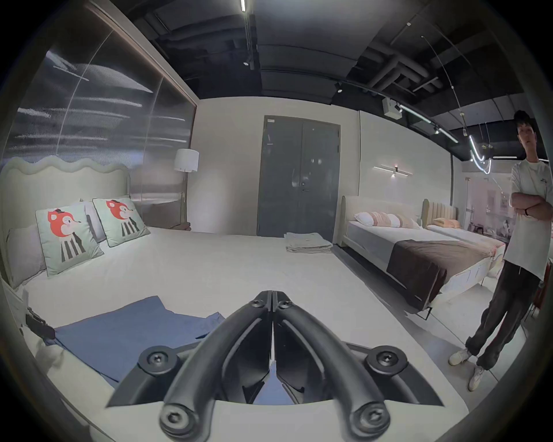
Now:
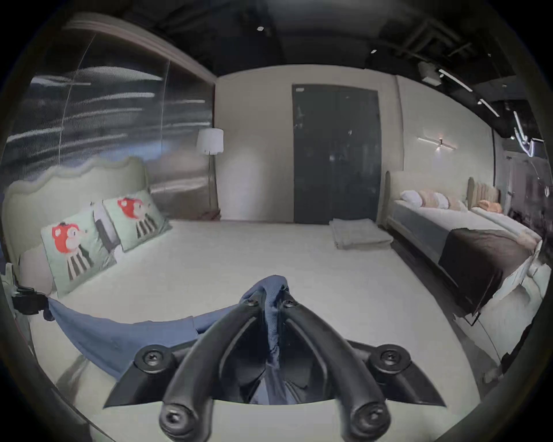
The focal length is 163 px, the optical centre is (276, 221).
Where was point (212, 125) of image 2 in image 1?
[188, 144]
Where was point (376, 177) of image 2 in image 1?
[333, 201]
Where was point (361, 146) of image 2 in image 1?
[321, 174]
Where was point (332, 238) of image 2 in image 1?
[285, 244]
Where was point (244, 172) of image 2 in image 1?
[213, 191]
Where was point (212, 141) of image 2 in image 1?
[188, 160]
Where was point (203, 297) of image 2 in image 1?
[186, 277]
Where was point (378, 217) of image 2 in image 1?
[334, 237]
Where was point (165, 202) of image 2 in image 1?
[142, 211]
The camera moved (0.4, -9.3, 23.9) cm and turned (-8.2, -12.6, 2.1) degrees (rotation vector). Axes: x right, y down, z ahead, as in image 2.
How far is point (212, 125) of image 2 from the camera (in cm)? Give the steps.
Same point in image 1: (188, 144)
Lens distortion: too large to triangulate
Estimated depth ~ 240.8 cm
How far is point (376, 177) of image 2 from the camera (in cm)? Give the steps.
Same point in image 1: (333, 201)
Lens distortion: too large to triangulate
Estimated depth ~ 227.2 cm
